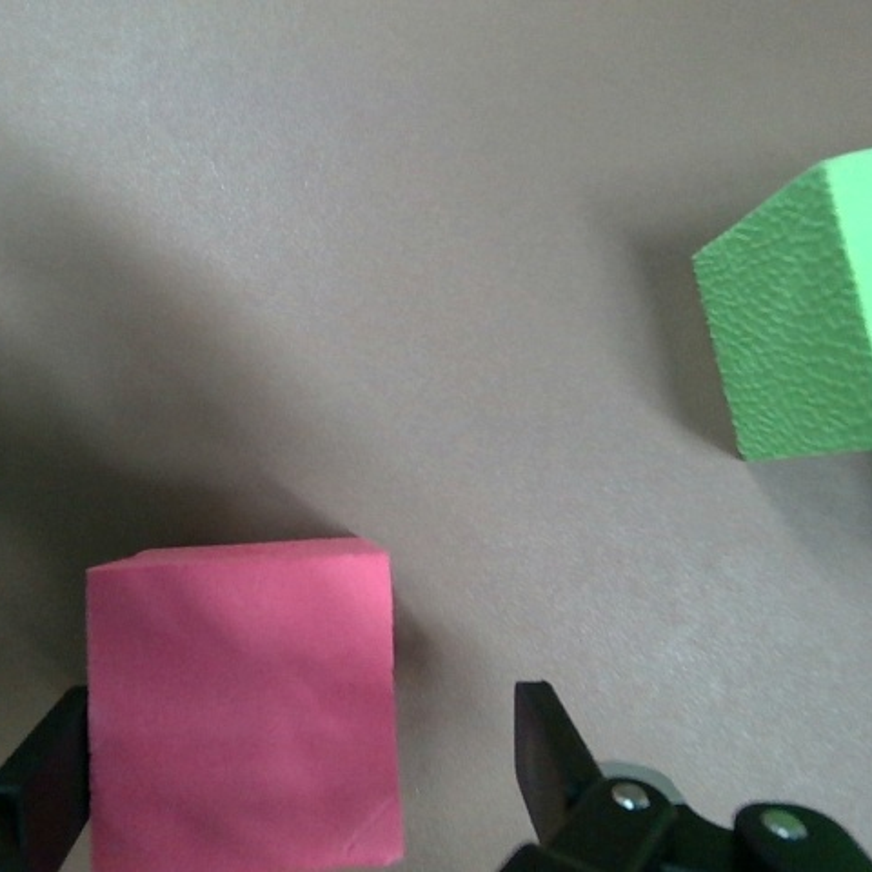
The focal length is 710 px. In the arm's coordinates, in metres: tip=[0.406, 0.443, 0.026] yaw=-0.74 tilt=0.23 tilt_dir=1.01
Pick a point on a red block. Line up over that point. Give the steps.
Red block: pixel (246, 702)
Where the gripper would land: (312, 694)
Gap right in the image ≈ -0.009 m
Gap up in the image ≈ 0.007 m
Image right, in the arm's axes = (cos(yaw), sin(yaw)) = (cos(-0.74), sin(-0.74)) = (0.738, -0.674)
Image up, in the arm's axes = (-sin(yaw), cos(yaw)) = (0.674, 0.738)
Move = gap right × image right + gap up × image up = -0.009 × (0.738, -0.674) + 0.007 × (0.674, 0.738) = (-0.002, 0.011) m
New position = tip + move = (0.406, 0.443) + (-0.002, 0.011) = (0.404, 0.454) m
Length of the move = √((-0.002)² + 0.011²) = 0.011 m
Lined up to begin with (within 0.02 m)? 0.011 < 0.02, so yes
